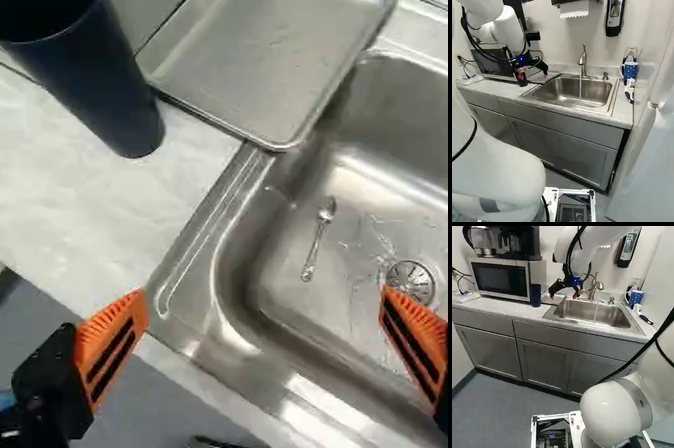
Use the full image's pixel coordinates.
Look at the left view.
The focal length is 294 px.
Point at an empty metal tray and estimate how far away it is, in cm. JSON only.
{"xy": [257, 42], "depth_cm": 38.1}
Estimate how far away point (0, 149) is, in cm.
35.6
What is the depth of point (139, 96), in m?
0.27
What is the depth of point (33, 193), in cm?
34.0
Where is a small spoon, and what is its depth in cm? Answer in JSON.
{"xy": [319, 240], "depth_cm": 51.1}
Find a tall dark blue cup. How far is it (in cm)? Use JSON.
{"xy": [85, 57], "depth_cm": 20.7}
